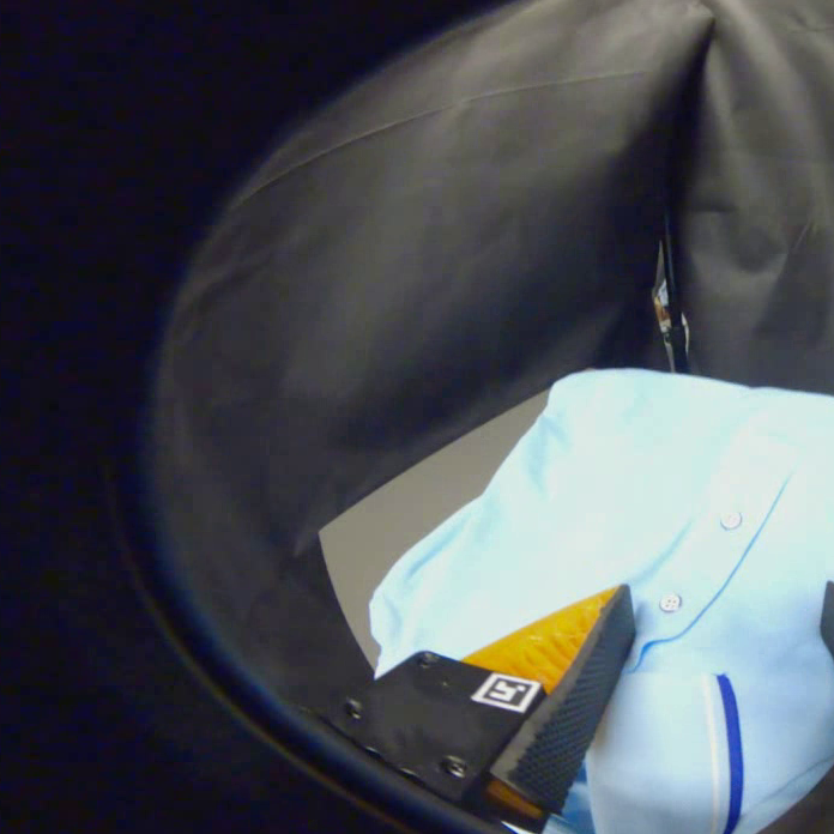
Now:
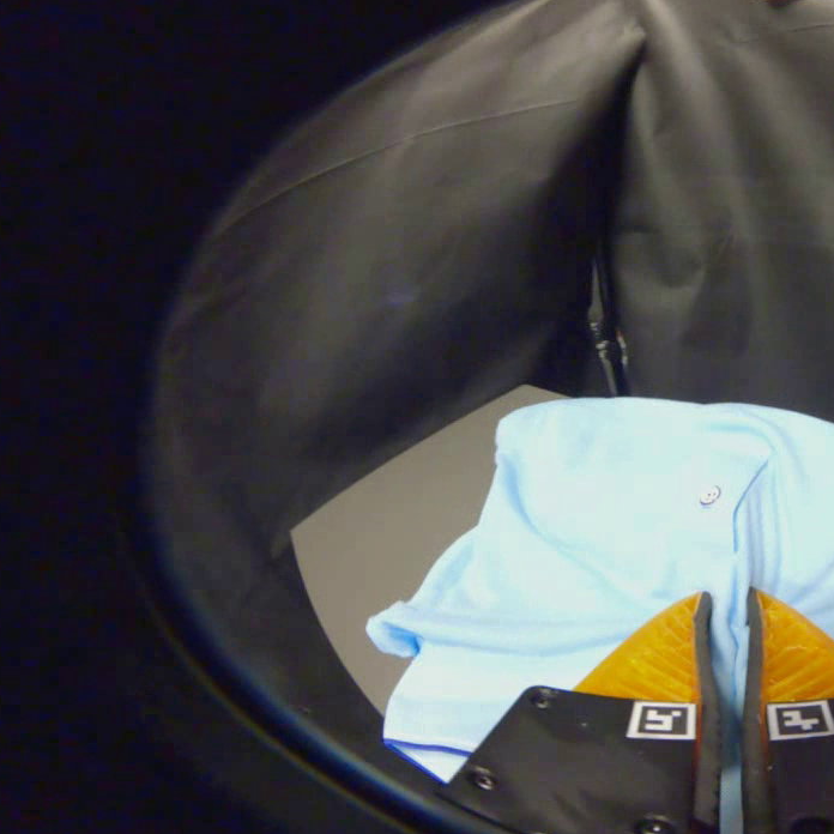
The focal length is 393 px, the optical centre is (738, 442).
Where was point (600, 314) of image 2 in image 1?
[666, 295]
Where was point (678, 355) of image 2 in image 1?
[750, 343]
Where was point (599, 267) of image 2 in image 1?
[666, 247]
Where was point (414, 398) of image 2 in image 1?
[463, 382]
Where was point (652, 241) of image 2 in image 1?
[729, 222]
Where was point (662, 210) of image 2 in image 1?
[740, 190]
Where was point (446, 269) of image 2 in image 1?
[506, 237]
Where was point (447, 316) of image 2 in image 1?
[506, 291]
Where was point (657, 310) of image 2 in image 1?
[730, 295]
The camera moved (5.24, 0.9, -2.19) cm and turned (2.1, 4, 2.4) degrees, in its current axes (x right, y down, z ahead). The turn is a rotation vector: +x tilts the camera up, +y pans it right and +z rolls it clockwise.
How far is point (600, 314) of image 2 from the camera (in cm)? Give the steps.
Match in image 1: (666, 295)
Lens distortion: too large to triangulate
Depth: about 43.8 cm
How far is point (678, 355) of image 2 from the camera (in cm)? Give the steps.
Match in image 1: (750, 343)
Lens distortion: too large to triangulate
Depth: about 48.5 cm
